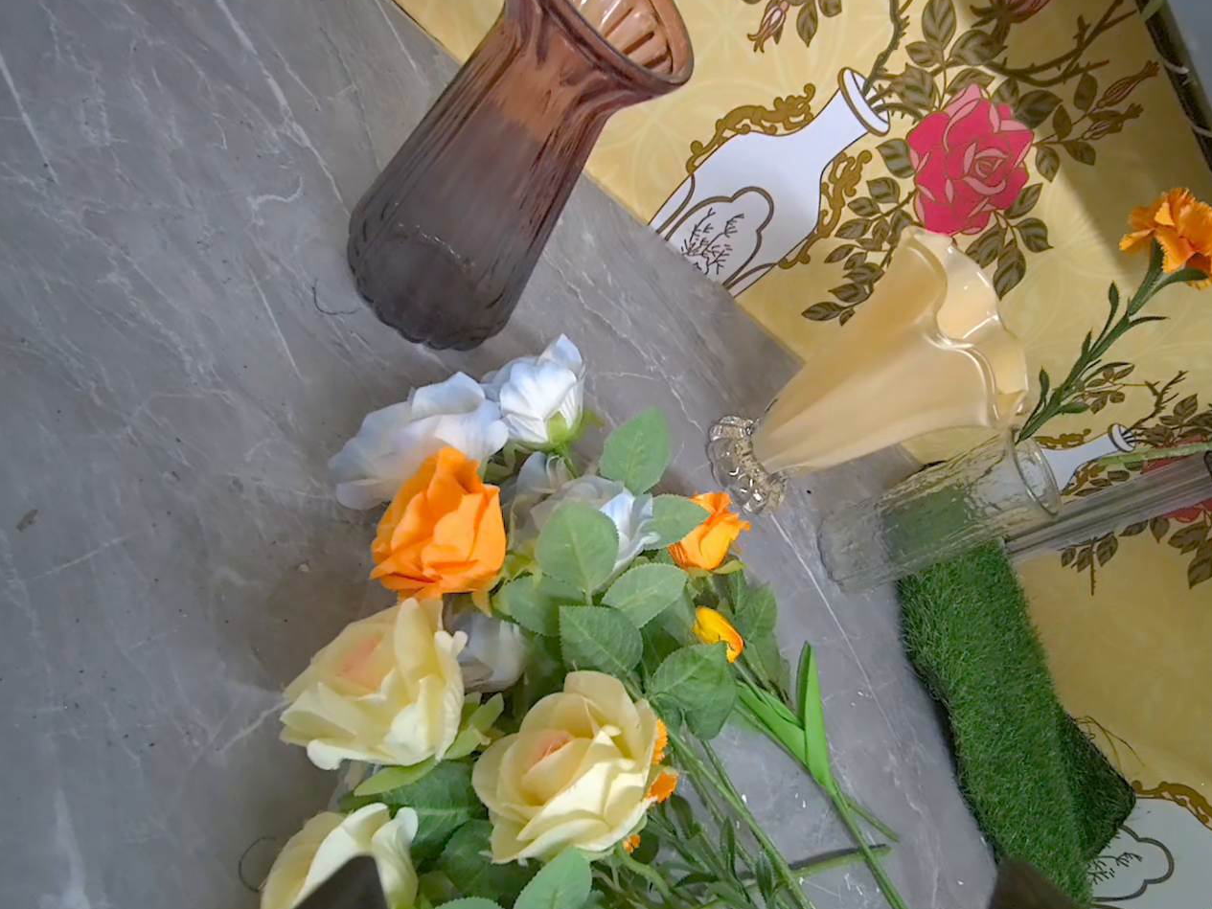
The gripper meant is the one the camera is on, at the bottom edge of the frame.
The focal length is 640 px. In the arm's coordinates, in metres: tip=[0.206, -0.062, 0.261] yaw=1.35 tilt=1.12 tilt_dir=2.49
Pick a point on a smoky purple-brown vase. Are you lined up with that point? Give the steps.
Smoky purple-brown vase: at (586, 47)
Where the gripper would land, going straight down: (278, 895)
Offset right in the image ≈ -0.004 m
Offset up in the image ≈ 0.290 m
Image right, in the arm's axes = (cos(yaw), sin(yaw)) = (cos(1.35), sin(1.35)) = (0.219, 0.976)
Image up, in the arm's axes = (-sin(yaw), cos(yaw)) = (-0.976, 0.219)
Move = offset right × image right + offset up × image up = -0.004 × (0.219, 0.976) + 0.290 × (-0.976, 0.219) = (-0.284, 0.060) m
Goal = tip + move = (0.206, -0.062) + (-0.284, 0.060) = (-0.078, -0.002) m
Distance to move = √((-0.284)² + 0.060²) = 0.290 m
Lined up (within 0.02 m)? 0.290 ≥ 0.02, so no
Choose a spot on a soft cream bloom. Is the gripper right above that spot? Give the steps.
Soft cream bloom: at (376, 697)
Where the gripper would land, going straight down: (278, 895)
Offset right in the image ≈ 0.000 m
Offset up in the image ≈ 0.063 m
Image right, in the arm's axes = (cos(yaw), sin(yaw)) = (cos(1.35), sin(1.35)) = (0.219, 0.976)
Image up, in the arm's axes = (-sin(yaw), cos(yaw)) = (-0.976, 0.219)
Move = offset right × image right + offset up × image up = 0.000 × (0.219, 0.976) + 0.063 × (-0.976, 0.219) = (-0.061, 0.014) m
Goal = tip + move = (0.206, -0.062) + (-0.061, 0.014) = (0.145, -0.048) m
Distance to move = √((-0.061)² + 0.014²) = 0.063 m
Lined up (within 0.02 m)? 0.063 ≥ 0.02, so no
